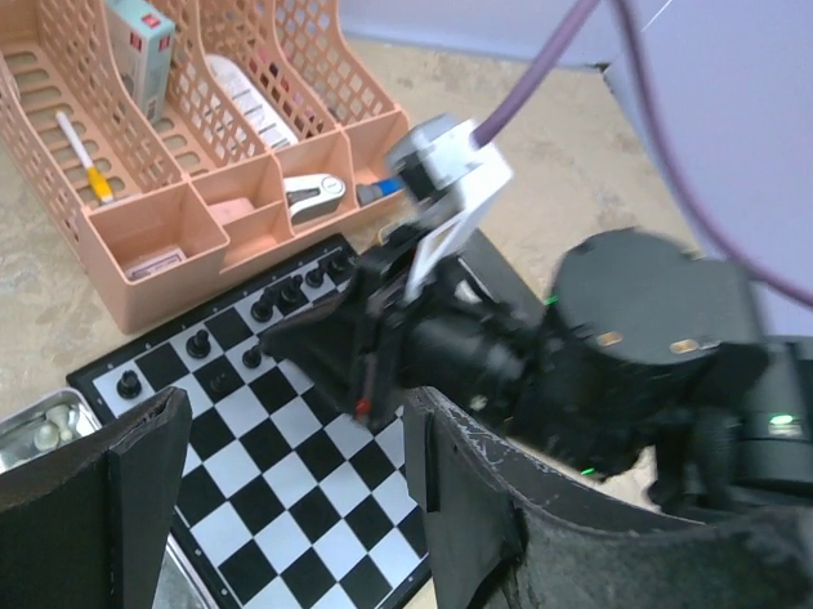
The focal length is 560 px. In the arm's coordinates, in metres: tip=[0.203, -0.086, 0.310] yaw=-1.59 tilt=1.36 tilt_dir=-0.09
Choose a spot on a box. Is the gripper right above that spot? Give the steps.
Box: pixel (141, 28)
Where the gripper would land: (184, 535)
Error right in the picture ≈ -0.097 m
Error up in the picture ≈ 0.360 m
Picture right, in the arm's axes = (cos(yaw), sin(yaw)) = (cos(-1.59), sin(-1.59)) = (-0.019, -1.000)
Picture up, in the arm's axes = (-sin(yaw), cos(yaw)) = (1.000, -0.019)
Move = error right × picture right + error up × picture up = -0.097 × (-0.019, -1.000) + 0.360 × (1.000, -0.019) = (0.362, 0.090) m
Target = tip + move = (0.203, -0.086) + (0.362, 0.090) = (0.565, 0.004) m
Length of the move = √(0.362² + 0.090²) = 0.373 m
Lined up (within 0.02 m)? 0.373 ≥ 0.02, so no
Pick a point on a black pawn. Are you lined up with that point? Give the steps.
Black pawn: pixel (201, 341)
Where the gripper would land: (184, 535)
Error right in the picture ≈ -0.009 m, ignoring height (the point only appears right of the landing spot because of the viewpoint)
Error up in the picture ≈ 0.137 m
Picture right, in the arm's axes = (cos(yaw), sin(yaw)) = (cos(-1.59), sin(-1.59)) = (-0.019, -1.000)
Picture up, in the arm's axes = (-sin(yaw), cos(yaw)) = (1.000, -0.019)
Move = error right × picture right + error up × picture up = -0.009 × (-0.019, -1.000) + 0.137 × (1.000, -0.019) = (0.137, 0.006) m
Target = tip + move = (0.203, -0.086) + (0.137, 0.006) = (0.340, -0.080) m
Length of the move = √(0.137² + 0.006²) = 0.137 m
Lined up (within 0.02 m)? 0.137 ≥ 0.02, so no
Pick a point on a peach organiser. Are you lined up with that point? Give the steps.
Peach organiser: pixel (193, 216)
Where the gripper would land: (184, 535)
Error right in the picture ≈ -0.030 m
Error up in the picture ≈ 0.228 m
Picture right, in the arm's axes = (cos(yaw), sin(yaw)) = (cos(-1.59), sin(-1.59)) = (-0.019, -1.000)
Picture up, in the arm's axes = (-sin(yaw), cos(yaw)) = (1.000, -0.019)
Move = error right × picture right + error up × picture up = -0.030 × (-0.019, -1.000) + 0.228 × (1.000, -0.019) = (0.229, 0.026) m
Target = tip + move = (0.203, -0.086) + (0.229, 0.026) = (0.432, -0.060) m
Length of the move = √(0.229² + 0.026²) = 0.230 m
Lined up (within 0.02 m)? 0.230 ≥ 0.02, so no
